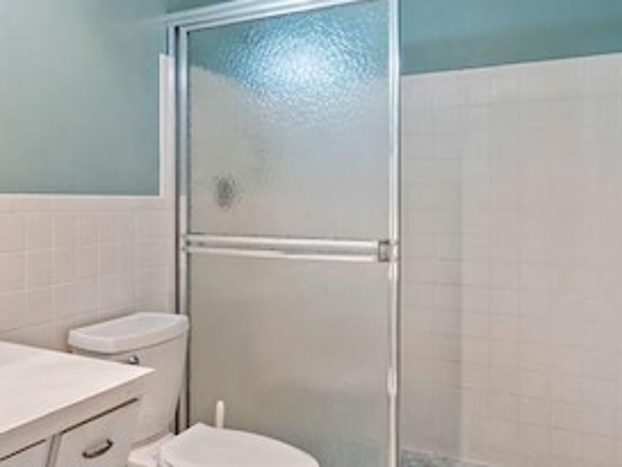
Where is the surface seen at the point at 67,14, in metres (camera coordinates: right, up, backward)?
(-0.76, 0.69, -1.85)

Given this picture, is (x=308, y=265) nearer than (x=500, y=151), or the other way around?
(x=308, y=265)

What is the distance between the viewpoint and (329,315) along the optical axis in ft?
7.45

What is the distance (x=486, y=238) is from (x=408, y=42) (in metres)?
0.91

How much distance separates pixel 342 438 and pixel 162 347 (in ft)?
2.40

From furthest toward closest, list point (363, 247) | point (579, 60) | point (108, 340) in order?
1. point (579, 60)
2. point (363, 247)
3. point (108, 340)

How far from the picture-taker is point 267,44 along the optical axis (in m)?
2.29

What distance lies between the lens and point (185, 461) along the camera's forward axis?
1.76 metres

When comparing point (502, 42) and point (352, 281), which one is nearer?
point (352, 281)

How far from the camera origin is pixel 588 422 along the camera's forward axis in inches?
110

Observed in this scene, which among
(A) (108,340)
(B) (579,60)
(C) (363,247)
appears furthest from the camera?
(B) (579,60)

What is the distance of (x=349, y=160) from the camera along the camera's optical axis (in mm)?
2183

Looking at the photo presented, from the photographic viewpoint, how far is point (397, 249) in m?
2.15

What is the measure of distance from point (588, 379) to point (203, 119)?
5.96 feet

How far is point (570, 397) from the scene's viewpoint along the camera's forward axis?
2.80 metres

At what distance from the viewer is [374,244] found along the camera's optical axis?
2.17m

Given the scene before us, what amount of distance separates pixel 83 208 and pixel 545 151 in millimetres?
1862

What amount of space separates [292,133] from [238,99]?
26cm

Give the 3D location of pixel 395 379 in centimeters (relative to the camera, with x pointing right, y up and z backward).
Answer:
(25, -47, -219)

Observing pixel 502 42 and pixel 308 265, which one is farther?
pixel 502 42

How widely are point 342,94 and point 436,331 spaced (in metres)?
1.24

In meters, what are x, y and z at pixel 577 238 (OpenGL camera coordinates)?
(1.01, -0.01, -2.75)

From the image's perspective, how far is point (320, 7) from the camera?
7.16 feet
